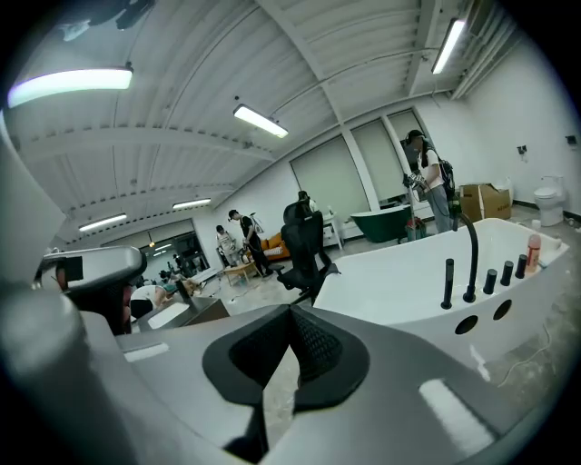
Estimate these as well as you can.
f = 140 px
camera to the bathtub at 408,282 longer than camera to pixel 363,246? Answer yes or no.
No.
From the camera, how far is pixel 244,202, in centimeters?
458.0cm.
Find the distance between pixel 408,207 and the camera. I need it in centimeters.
202.1cm.
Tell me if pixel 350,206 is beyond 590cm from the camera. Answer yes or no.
No.
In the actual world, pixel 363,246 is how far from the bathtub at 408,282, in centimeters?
225.7cm.
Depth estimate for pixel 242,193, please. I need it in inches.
177.6in.
